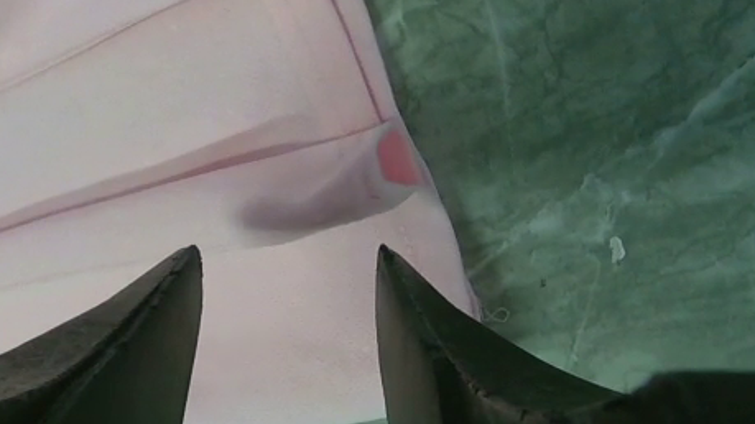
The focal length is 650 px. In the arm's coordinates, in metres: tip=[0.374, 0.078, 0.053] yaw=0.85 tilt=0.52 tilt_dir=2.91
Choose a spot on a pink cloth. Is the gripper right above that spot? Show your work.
Pink cloth: pixel (74, 50)
Where the gripper would land: (325, 200)
Error right in the picture: about -0.075 m
Error up in the picture: about 0.038 m
Picture right, in the arm's axes = (cos(yaw), sin(yaw)) = (cos(0.85), sin(0.85)) = (0.660, 0.751)
Picture up, in the arm's axes = (-sin(yaw), cos(yaw)) = (-0.751, 0.660)
Move = error right * picture right + error up * picture up = -0.075 * (0.660, 0.751) + 0.038 * (-0.751, 0.660) = (-0.078, -0.031) m
Target = tip + move = (0.374, 0.078) + (-0.078, -0.031) = (0.296, 0.047) m
Length of the move = sqrt((-0.078)^2 + (-0.031)^2) = 0.084 m
Lined up (within 0.02 m)? 0.084 >= 0.02, so no
